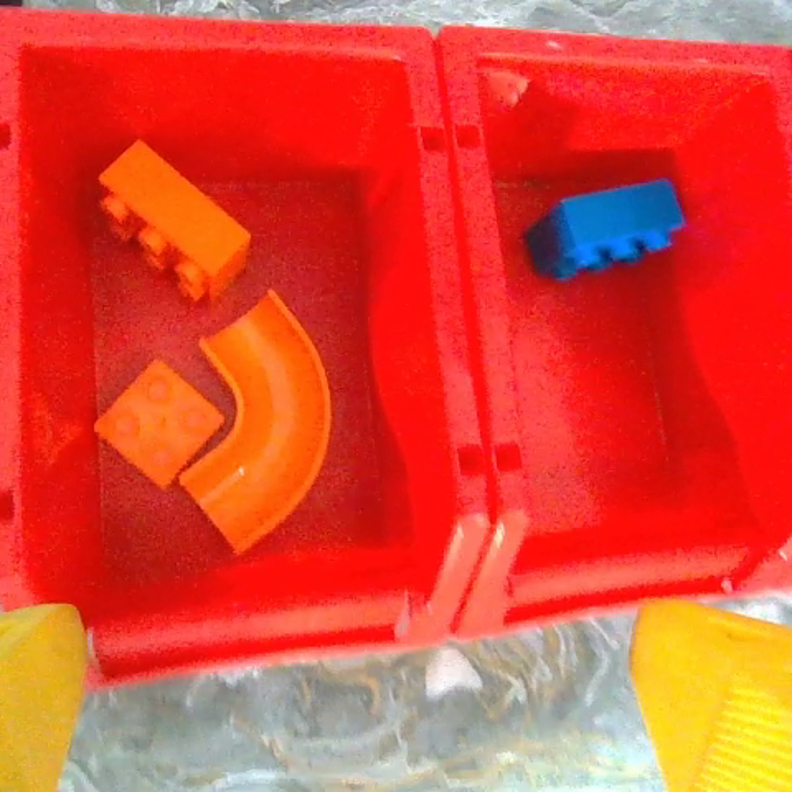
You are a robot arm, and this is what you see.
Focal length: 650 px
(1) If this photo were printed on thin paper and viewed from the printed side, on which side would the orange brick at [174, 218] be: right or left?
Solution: left
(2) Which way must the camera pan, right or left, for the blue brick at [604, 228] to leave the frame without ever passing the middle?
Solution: left
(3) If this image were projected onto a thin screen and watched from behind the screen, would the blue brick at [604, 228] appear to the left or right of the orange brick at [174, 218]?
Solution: left
